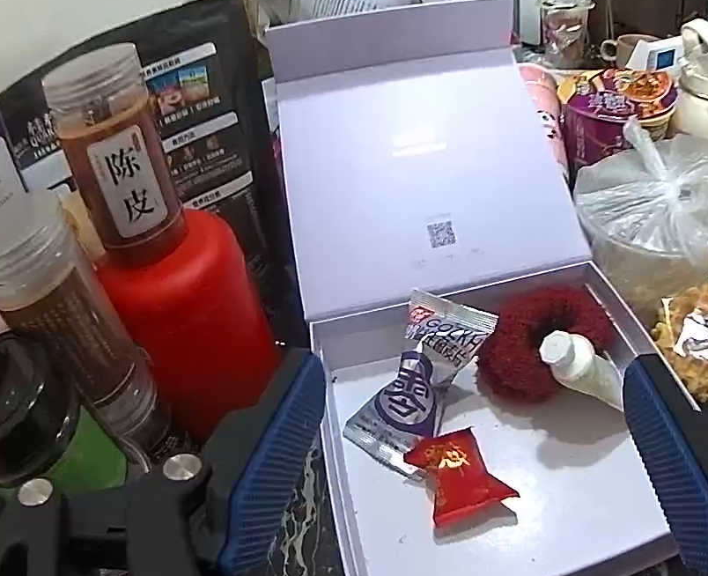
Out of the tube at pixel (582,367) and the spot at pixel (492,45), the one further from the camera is the spot at pixel (492,45).
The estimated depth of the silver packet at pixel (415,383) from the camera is 34.2 cm.
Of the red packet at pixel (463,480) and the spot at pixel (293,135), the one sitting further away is the spot at pixel (293,135).
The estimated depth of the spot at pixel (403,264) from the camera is 39.7 cm.
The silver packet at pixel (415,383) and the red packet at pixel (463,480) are 7.0 cm apart.
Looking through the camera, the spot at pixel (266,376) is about 37.7 cm away.
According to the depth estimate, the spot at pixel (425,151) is 42.6 cm from the camera.
